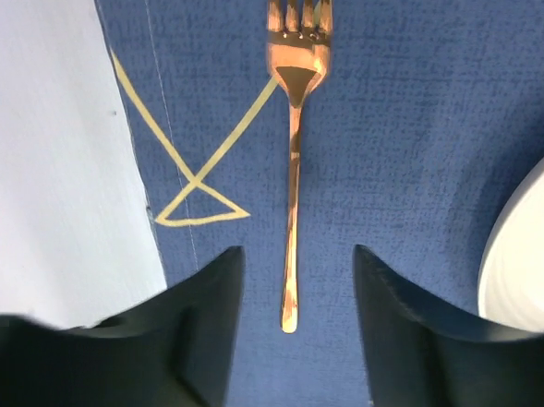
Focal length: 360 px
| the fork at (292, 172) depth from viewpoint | 17.1 cm |
